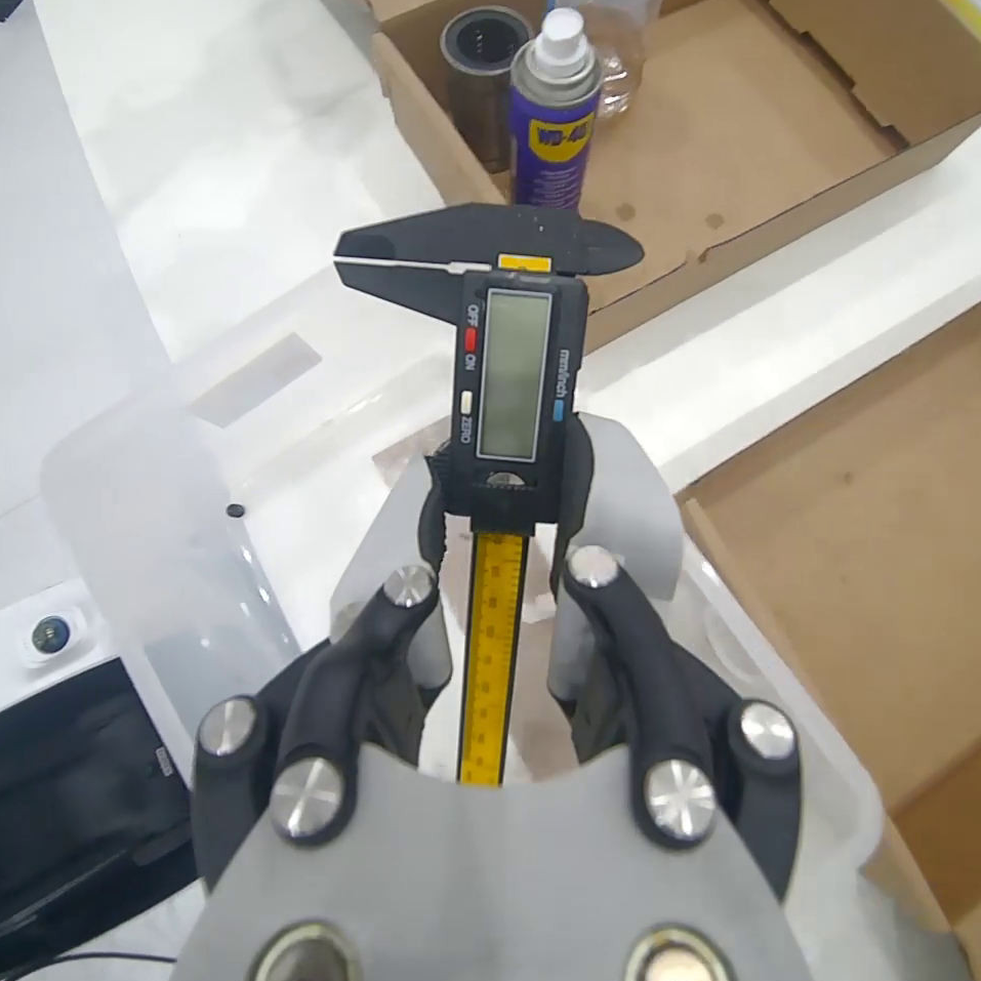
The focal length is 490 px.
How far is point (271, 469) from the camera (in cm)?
28.3
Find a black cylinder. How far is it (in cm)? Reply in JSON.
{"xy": [480, 71], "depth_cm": 24.9}
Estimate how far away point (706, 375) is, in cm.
29.1
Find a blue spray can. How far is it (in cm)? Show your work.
Pixel: (552, 121)
Endpoints: (509, 106), (596, 108)
Size in pixels = √((596 - 509)² + (108 - 106)²) = 87 px
Real size ≈ 4.1 cm
Depth = focal length × real size / size in pixels = 490 × 4.1 / 87 = 23.1 cm
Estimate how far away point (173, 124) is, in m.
0.332
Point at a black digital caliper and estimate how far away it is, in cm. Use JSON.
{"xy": [516, 378], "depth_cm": 12.2}
